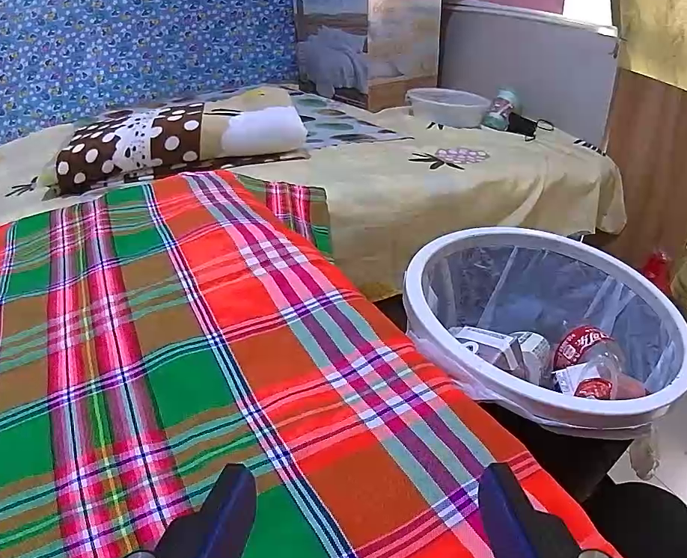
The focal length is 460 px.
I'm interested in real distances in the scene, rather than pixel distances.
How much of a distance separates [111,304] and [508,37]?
50.84 inches

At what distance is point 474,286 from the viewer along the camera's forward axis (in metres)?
0.436

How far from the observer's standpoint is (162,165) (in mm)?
770

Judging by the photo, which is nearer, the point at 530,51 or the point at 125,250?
the point at 125,250

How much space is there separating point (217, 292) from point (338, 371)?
110mm

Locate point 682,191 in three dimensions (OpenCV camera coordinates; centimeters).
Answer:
(78.0, -24.0, 85.5)

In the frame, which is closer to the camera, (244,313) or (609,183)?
(244,313)

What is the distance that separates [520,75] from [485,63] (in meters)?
0.136

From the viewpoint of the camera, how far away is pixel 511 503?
3.46 inches

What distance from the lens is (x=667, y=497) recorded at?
0.795 ft

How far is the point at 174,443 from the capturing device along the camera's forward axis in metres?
0.206

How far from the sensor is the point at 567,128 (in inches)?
43.23

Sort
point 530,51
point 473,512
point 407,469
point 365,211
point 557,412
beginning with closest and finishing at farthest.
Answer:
1. point 473,512
2. point 407,469
3. point 557,412
4. point 365,211
5. point 530,51

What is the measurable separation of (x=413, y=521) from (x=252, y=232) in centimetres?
26.7

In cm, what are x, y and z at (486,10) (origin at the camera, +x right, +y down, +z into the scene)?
(41.0, -83.5, 118.6)

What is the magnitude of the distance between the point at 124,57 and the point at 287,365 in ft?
4.497

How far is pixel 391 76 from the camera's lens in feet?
4.183

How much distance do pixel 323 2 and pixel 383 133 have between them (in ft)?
1.827

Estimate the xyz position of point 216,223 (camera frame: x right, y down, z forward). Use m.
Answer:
(-0.110, -0.050, 0.391)

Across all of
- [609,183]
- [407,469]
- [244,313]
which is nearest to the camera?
[407,469]

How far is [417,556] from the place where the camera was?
0.158 meters

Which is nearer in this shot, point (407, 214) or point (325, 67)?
point (407, 214)

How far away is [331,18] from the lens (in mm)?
1233
